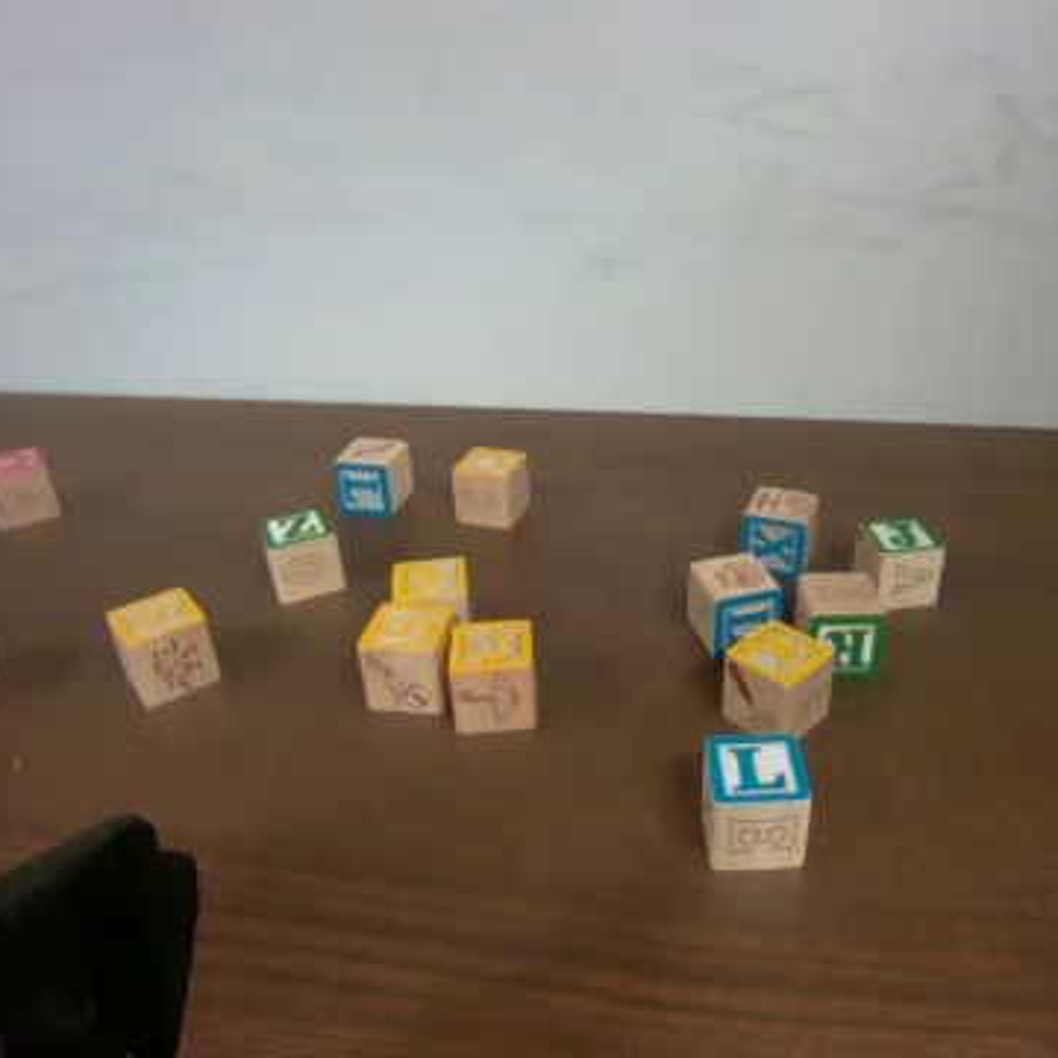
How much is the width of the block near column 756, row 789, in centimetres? Best guess: 3.3 centimetres.
